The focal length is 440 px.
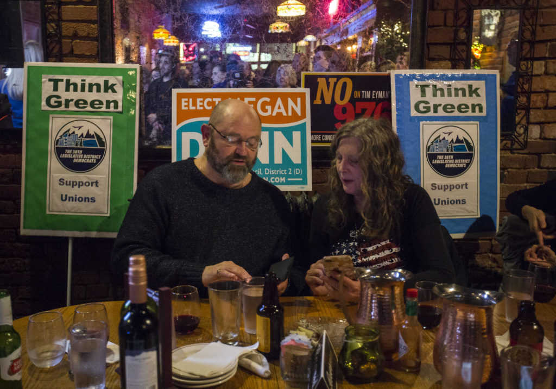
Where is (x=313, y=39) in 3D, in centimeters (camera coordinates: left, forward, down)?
(-23, 291, -103)

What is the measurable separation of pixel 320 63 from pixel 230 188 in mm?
1325

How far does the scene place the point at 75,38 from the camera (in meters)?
2.84

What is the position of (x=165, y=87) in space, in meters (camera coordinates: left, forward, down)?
(0.74, 2.88, -0.70)

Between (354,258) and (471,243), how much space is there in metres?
1.64

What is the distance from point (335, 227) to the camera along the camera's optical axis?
193 centimetres

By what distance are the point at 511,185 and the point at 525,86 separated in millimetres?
680

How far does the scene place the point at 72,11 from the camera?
2818mm

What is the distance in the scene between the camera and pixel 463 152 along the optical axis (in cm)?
278

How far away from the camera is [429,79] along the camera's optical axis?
2768 millimetres

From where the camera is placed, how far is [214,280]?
5.07 ft

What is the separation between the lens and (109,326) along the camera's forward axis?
1271 millimetres

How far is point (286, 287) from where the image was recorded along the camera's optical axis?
164cm

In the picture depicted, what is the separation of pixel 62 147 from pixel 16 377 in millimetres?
1980

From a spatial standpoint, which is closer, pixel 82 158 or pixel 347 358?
pixel 347 358

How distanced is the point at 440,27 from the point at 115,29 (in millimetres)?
2145

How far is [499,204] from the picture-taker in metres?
3.11

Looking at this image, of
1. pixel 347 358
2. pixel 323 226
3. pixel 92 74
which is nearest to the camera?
pixel 347 358

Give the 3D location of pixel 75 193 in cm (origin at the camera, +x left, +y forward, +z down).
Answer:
(121, 262, 0)

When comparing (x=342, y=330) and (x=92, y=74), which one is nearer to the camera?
(x=342, y=330)

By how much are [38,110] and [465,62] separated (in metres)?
2.74

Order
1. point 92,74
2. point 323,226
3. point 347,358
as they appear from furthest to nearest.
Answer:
point 92,74 → point 323,226 → point 347,358
